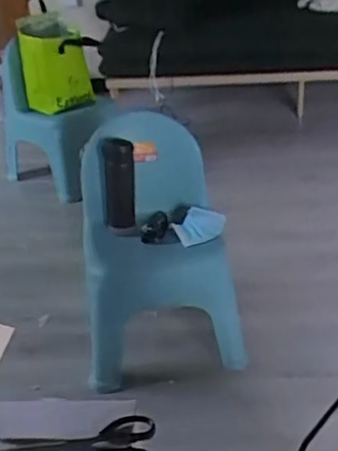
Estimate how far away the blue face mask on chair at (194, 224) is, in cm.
152.1
